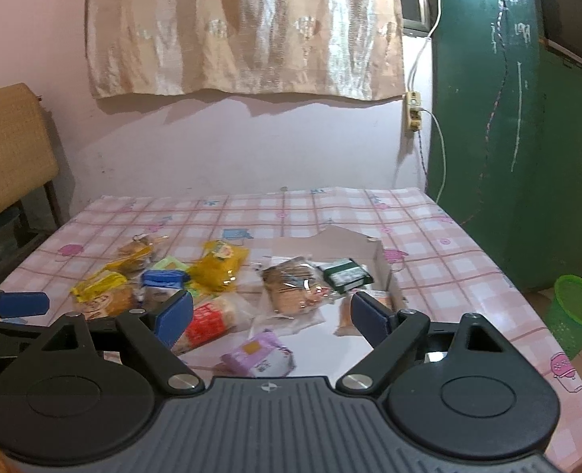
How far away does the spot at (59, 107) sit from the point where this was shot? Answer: 90.2 centimeters.
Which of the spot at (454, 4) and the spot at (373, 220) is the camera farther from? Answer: The spot at (454, 4).
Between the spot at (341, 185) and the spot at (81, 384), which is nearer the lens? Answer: The spot at (81, 384).
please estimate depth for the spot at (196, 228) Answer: 54.9 centimeters.
